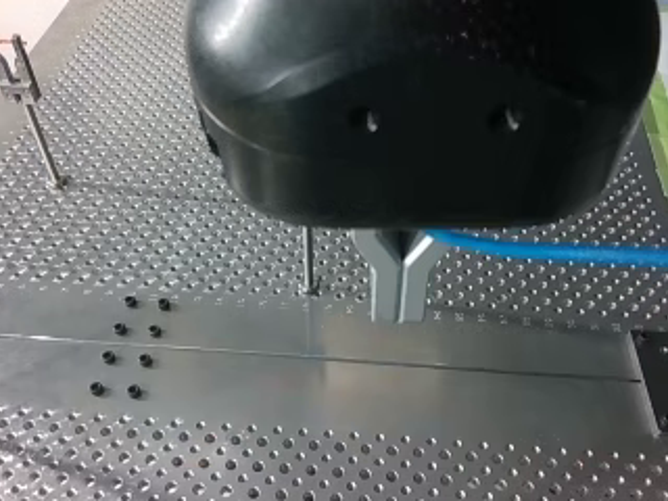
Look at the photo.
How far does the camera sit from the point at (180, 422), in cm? approx. 49.9 cm
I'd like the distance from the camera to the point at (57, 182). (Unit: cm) approx. 68.4 cm
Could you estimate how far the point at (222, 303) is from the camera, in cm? approx. 58.0 cm
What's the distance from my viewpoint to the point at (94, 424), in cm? approx. 49.5 cm
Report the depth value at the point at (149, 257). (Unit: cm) approx. 61.9 cm
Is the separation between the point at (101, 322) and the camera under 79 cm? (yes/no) yes
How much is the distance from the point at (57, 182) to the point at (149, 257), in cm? approx. 15.4 cm
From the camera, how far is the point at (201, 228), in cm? approx. 64.7 cm
